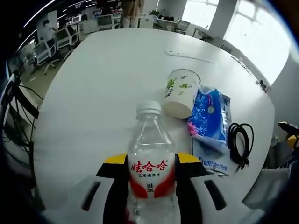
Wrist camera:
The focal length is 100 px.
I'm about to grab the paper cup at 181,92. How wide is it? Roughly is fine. The paper cup at 181,92: about 5 centimetres.
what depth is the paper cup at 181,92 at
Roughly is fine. Depth: 15 centimetres.
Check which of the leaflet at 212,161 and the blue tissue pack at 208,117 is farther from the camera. It would be the blue tissue pack.
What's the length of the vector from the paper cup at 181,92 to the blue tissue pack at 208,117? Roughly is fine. Estimated: 8 centimetres.
